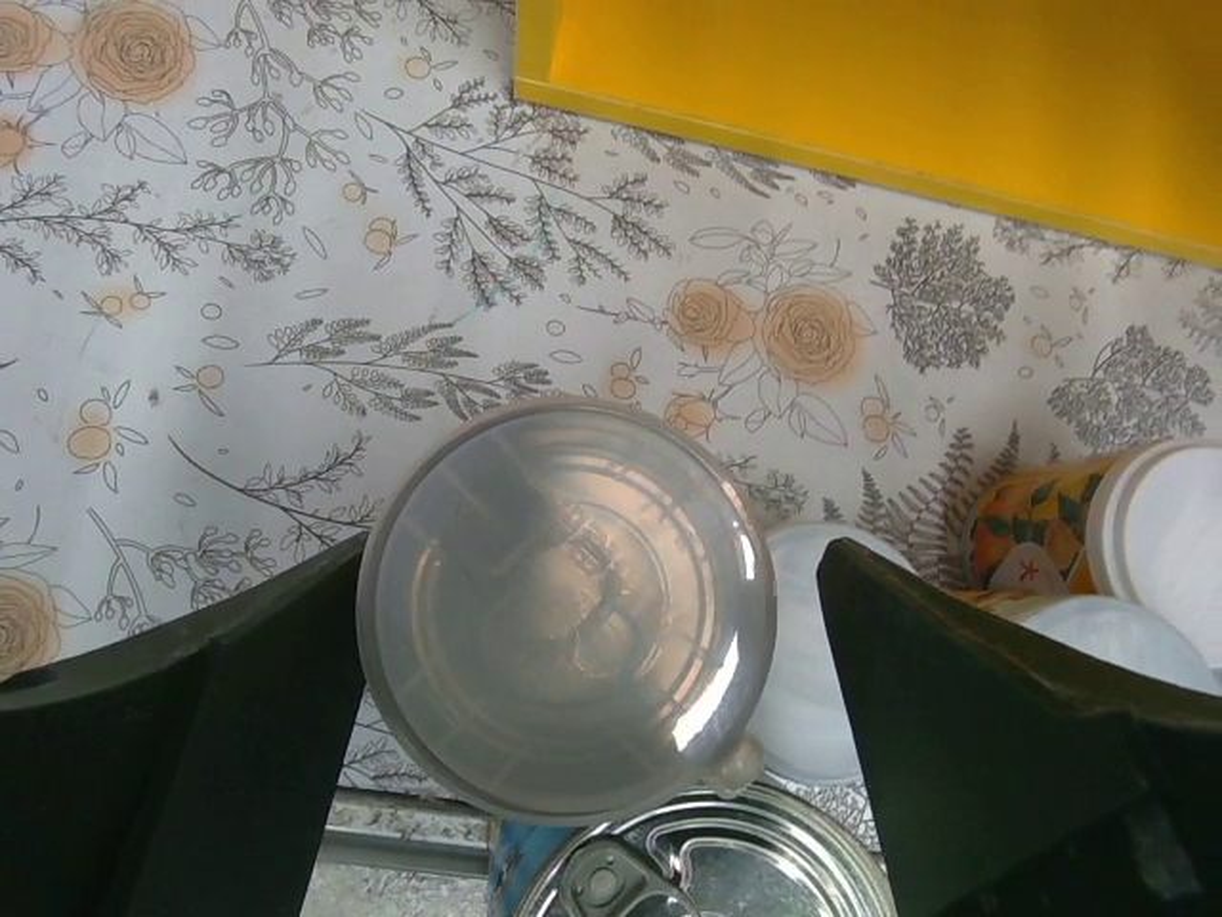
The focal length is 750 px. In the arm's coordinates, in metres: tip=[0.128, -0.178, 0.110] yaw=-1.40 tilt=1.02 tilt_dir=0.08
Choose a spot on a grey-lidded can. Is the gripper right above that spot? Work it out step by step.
Grey-lidded can: at (753, 854)
Where the gripper would land: (596, 561)
Error right in the image ≈ 0.032 m
Error up in the image ≈ -0.057 m
Image right, in the arm's axes = (cos(yaw), sin(yaw)) = (cos(-1.40), sin(-1.40)) = (0.170, -0.985)
Image up, in the arm's axes = (-sin(yaw), cos(yaw)) = (0.985, 0.170)
Move = error right · image right + error up · image up = 0.032 · (0.170, -0.985) + (-0.057) · (0.985, 0.170) = (-0.051, -0.041) m
Goal = tip + move = (0.128, -0.178) + (-0.051, -0.041) = (0.077, -0.219) m
Distance to move = √((-0.051)² + (-0.041)²) = 0.065 m
Lined up (within 0.02 m)? 0.065 ≥ 0.02, so no
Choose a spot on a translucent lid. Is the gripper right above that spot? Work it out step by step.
Translucent lid: at (566, 612)
Where the gripper would land: (596, 561)
Error right in the image ≈ -0.010 m
Error up in the image ≈ -0.008 m
Image right, in the arm's axes = (cos(yaw), sin(yaw)) = (cos(-1.40), sin(-1.40)) = (0.170, -0.985)
Image up, in the arm's axes = (-sin(yaw), cos(yaw)) = (0.985, 0.170)
Move = error right · image right + error up · image up = -0.010 · (0.170, -0.985) + (-0.008) · (0.985, 0.170) = (-0.010, 0.008) m
Goal = tip + move = (0.128, -0.178) + (-0.010, 0.008) = (0.118, -0.170) m
Distance to move = √((-0.010)² + 0.008²) = 0.013 m
Lined up (within 0.02 m)? 0.013 < 0.02, so yes
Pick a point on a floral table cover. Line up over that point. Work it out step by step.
Floral table cover: at (298, 243)
Where the gripper would land: (596, 561)
Error right in the image ≈ -0.090 m
Error up in the image ≈ 0.110 m
Image right, in the arm's axes = (cos(yaw), sin(yaw)) = (cos(-1.40), sin(-1.40)) = (0.170, -0.985)
Image up, in the arm's axes = (-sin(yaw), cos(yaw)) = (0.985, 0.170)
Move = error right · image right + error up · image up = -0.090 · (0.170, -0.985) + 0.110 · (0.985, 0.170) = (0.093, 0.107) m
Goal = tip + move = (0.128, -0.178) + (0.093, 0.107) = (0.221, -0.071) m
Distance to move = √(0.093² + 0.107²) = 0.142 m
Already lined up (within 0.02 m)? 0.142 ≥ 0.02, so no
